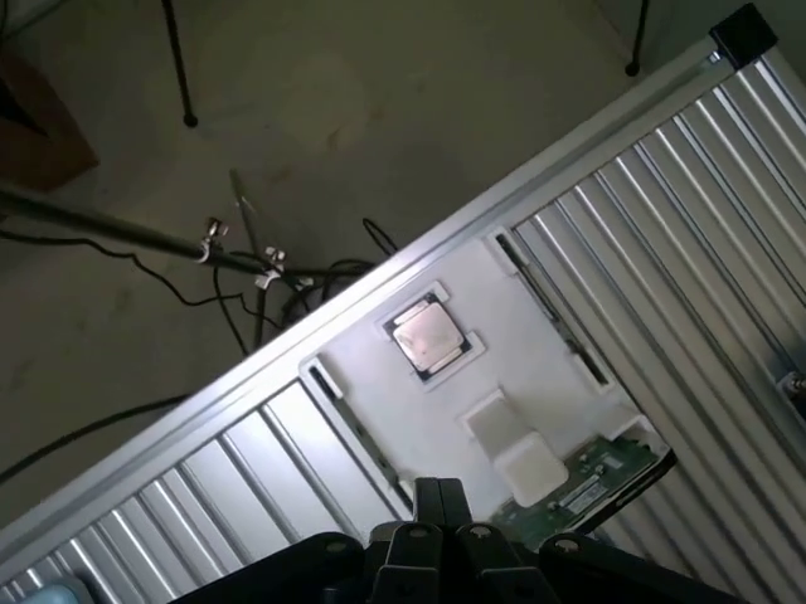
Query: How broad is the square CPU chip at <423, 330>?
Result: 4.3 cm
